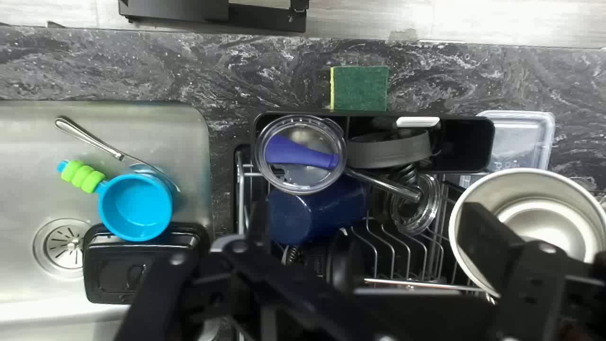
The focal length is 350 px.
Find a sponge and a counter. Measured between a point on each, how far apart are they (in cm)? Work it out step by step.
Sponge: at (360, 89), depth ≈ 49.3 cm
Counter: at (142, 70), depth ≈ 45.2 cm
Difference across the image ≈ 29.0 cm
Depth difference = 49.3 - 45.2 = 4.1 cm
Straight-line distance = √(difference across the image² + depth difference²) = √(29.0² + 4.1²) = 29.3 cm
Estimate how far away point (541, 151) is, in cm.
58.1
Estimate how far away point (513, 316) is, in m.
0.076
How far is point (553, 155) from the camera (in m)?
0.606
